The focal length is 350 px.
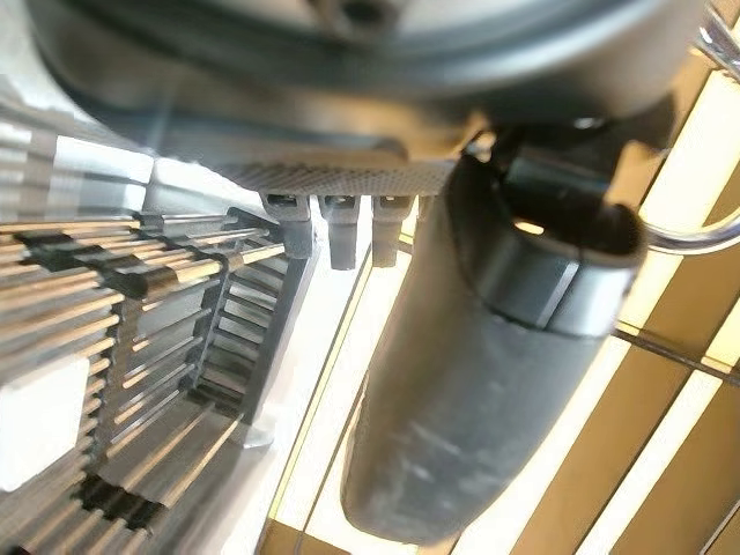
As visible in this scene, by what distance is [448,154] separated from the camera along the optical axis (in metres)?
0.060

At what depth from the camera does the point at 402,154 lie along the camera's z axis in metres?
0.061

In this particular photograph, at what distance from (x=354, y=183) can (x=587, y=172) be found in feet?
0.153

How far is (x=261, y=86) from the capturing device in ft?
0.158

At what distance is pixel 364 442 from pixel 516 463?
29mm

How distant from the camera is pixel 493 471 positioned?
62 millimetres

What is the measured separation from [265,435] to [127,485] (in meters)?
0.144

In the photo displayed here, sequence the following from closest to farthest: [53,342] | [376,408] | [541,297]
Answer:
1. [541,297]
2. [376,408]
3. [53,342]

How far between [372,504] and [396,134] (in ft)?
0.233

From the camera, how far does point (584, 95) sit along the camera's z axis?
0.047 metres

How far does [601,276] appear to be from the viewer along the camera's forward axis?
0.147 ft

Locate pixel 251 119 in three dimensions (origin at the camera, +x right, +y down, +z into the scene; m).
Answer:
(-0.020, -0.026, 0.053)

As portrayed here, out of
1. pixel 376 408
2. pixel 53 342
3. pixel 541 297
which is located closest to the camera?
pixel 541 297

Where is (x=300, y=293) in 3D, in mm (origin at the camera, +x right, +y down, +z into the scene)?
(-82, 1, 343)

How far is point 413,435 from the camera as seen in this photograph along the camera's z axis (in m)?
0.062

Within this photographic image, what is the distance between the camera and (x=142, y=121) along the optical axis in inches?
2.13

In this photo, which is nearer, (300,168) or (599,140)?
(599,140)

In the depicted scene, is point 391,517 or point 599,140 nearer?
point 599,140

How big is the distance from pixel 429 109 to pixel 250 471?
0.407 metres

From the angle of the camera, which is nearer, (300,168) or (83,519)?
(300,168)

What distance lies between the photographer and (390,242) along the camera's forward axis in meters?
0.156

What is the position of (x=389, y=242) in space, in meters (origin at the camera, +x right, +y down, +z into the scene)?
(0.002, -0.022, 0.156)

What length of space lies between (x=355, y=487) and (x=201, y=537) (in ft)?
1.011
